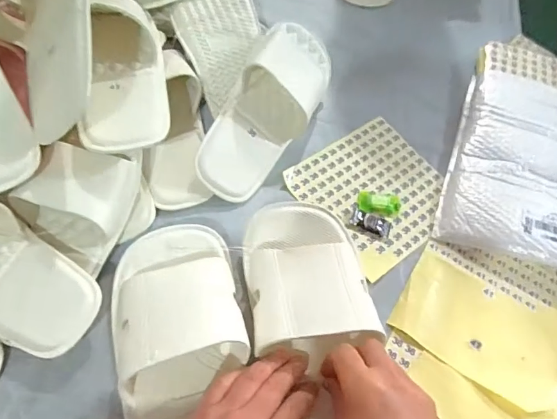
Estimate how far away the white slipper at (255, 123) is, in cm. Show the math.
Opposite edges: (309, 32), (219, 197)
True span parallel to the image plane ≈ 21.6 cm
Span in the image = √((309 − 219)² + (197 − 32)²) = 188 px
Focal length ≈ 440 px
Depth = focal length × true span ÷ span in the image = 440 × 21.6 ÷ 188 = 50.6 cm
